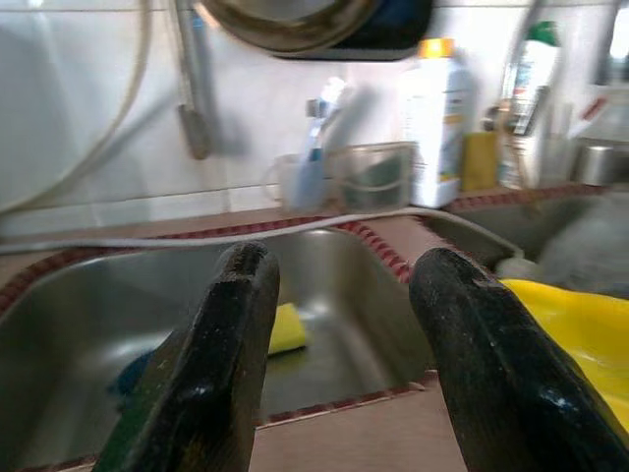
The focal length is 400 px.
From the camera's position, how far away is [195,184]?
584mm

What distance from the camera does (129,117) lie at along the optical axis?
0.529 metres

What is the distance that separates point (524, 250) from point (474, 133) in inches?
8.37

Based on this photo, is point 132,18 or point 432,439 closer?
point 432,439

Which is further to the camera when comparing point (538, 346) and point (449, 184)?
point (449, 184)

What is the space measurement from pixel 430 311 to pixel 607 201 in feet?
2.230

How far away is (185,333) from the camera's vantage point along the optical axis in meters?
0.064

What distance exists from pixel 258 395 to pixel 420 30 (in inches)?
22.93

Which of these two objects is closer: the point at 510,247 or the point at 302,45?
the point at 302,45

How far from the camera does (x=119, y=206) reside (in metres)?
0.568

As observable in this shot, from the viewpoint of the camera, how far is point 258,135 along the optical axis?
0.581 metres

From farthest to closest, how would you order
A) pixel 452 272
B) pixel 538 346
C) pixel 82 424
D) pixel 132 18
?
pixel 132 18 > pixel 82 424 > pixel 452 272 > pixel 538 346

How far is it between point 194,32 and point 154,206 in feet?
0.803

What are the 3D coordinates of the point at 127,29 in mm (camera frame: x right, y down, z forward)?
(-240, -258, 497)

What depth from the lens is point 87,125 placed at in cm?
52.1

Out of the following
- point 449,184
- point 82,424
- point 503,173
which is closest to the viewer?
point 82,424

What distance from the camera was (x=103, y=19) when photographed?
0.489 m

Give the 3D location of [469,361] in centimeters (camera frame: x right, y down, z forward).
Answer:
(2.7, 2.3, 7.0)

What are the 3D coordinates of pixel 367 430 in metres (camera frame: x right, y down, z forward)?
(0.029, 0.114, 0.230)

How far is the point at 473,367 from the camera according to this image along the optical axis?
69 mm

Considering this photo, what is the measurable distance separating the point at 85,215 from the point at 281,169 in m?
0.287

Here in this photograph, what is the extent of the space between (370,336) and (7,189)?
0.515m

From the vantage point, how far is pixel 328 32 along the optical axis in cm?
50.4
